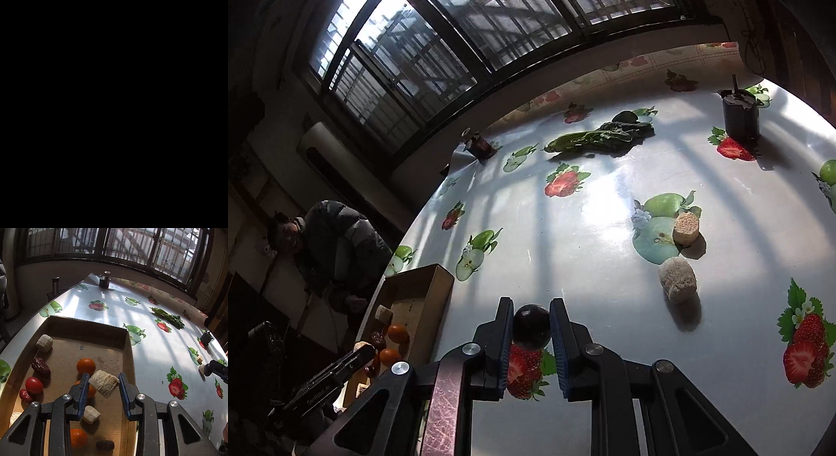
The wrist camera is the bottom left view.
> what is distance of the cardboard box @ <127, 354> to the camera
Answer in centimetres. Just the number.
22.7
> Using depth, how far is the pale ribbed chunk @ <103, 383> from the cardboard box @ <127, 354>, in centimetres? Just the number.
13.5
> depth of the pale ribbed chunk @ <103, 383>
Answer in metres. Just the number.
0.098
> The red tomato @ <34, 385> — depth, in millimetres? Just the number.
129
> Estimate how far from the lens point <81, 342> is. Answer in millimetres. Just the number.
245
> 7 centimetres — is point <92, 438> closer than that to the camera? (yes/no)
no
